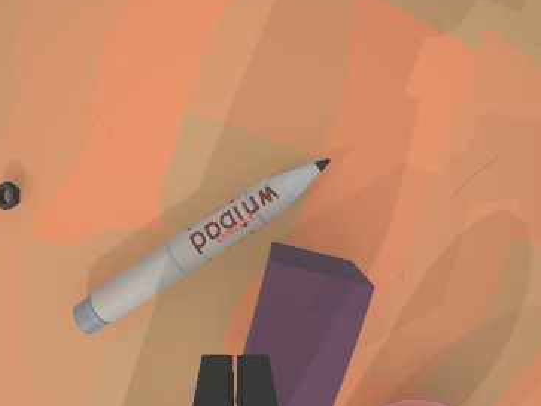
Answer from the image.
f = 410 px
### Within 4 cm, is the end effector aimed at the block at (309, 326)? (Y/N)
Y

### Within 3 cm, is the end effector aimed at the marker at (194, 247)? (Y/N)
Y

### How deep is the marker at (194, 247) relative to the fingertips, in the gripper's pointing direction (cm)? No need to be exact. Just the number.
6

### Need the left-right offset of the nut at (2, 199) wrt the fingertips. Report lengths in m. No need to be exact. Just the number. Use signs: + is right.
-0.12

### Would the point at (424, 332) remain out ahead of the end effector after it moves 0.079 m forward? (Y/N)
N

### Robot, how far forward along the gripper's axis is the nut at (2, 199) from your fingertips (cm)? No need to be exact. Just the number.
9

